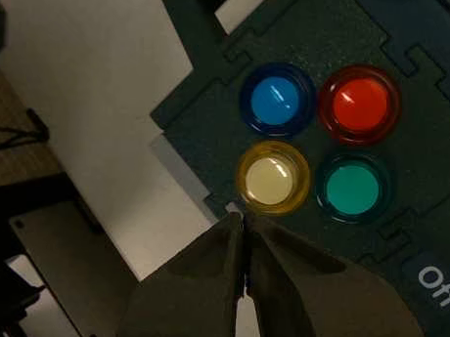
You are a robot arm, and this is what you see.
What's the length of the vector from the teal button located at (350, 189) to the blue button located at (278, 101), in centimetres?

Approximately 4.6 cm.

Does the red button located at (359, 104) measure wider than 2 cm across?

Yes.

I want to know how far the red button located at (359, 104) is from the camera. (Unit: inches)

Approximately 6.4 in.

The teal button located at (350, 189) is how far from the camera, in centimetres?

Approximately 16.6 cm.

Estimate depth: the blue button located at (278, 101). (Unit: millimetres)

Approximately 173 mm.

